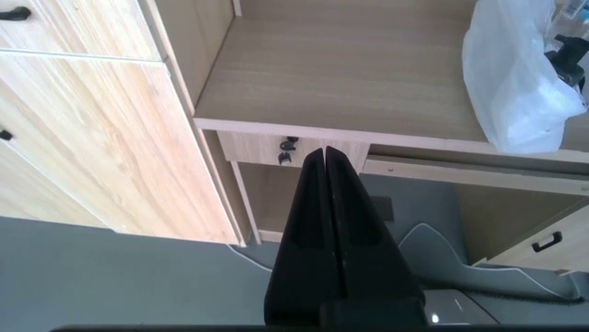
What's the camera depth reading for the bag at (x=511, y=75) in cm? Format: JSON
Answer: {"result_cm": 42.6}
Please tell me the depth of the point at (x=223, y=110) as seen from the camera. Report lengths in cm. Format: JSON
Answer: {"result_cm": 52.6}
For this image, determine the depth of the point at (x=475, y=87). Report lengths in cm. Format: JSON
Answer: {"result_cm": 50.7}
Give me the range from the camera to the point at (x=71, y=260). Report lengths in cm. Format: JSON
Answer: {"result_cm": 110.9}
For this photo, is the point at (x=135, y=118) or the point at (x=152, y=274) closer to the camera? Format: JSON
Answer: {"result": "point at (x=135, y=118)"}
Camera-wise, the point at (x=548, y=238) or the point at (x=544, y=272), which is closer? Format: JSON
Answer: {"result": "point at (x=548, y=238)"}
